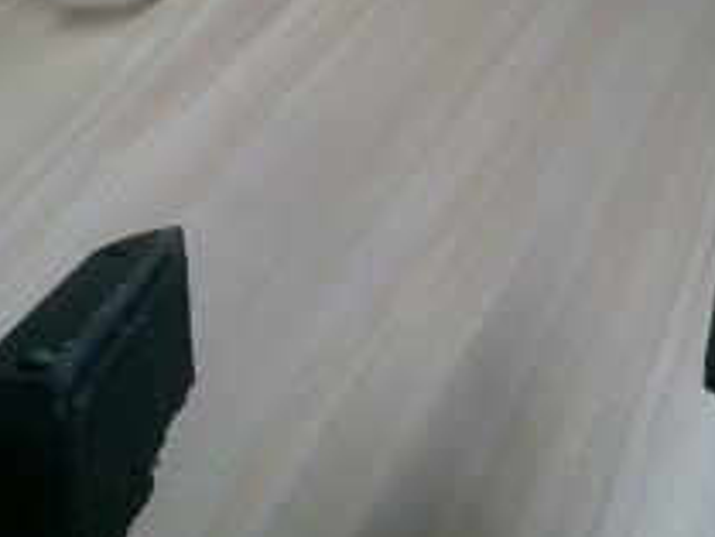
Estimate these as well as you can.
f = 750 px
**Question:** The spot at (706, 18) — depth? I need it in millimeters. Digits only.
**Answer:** 210

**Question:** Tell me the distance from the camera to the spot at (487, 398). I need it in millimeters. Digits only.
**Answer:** 151

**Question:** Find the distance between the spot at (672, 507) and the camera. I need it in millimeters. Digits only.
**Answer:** 142

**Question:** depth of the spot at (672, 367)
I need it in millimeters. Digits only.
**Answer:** 156

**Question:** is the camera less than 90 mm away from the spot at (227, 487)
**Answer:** no

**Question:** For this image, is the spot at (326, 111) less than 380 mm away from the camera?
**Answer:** yes

